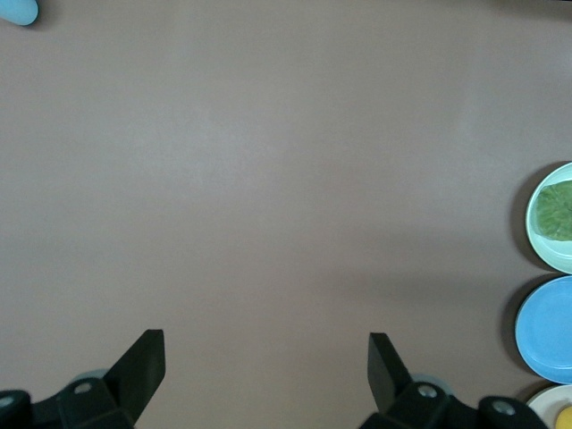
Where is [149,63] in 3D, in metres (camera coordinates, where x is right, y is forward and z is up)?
(-0.253, 0.625, 0.282)

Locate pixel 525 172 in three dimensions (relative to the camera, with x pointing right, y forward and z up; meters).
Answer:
(0.423, 0.612, 0.083)

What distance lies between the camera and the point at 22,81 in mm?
637

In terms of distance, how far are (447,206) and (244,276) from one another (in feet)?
1.28

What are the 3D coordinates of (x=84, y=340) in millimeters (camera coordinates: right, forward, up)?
(-398, 669, -239)

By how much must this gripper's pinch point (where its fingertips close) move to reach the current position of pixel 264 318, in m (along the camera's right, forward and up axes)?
(-0.036, 0.486, -0.126)

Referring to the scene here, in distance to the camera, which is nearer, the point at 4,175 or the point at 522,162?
the point at 522,162

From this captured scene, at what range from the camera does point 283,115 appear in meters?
0.62

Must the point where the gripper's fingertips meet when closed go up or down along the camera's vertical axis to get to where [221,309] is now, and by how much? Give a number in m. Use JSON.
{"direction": "down", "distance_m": 0.110}

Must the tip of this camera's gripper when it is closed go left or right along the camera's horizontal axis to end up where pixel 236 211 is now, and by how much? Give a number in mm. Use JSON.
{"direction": "left", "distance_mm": 86}

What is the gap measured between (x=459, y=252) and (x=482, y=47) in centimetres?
36.2

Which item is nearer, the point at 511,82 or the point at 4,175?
the point at 511,82

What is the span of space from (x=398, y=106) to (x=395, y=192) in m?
0.15

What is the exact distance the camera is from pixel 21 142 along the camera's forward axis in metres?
0.65

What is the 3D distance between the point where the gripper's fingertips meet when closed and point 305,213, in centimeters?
47.6

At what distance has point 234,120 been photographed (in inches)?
24.66

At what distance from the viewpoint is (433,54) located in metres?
0.60

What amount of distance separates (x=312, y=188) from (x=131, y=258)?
0.36 m

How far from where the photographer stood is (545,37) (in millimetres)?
594

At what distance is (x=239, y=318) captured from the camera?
652mm

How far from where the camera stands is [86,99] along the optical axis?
635 millimetres

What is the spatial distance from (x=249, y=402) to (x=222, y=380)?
0.07 m

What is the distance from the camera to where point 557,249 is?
1.990ft

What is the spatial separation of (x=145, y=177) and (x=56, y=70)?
0.26 meters
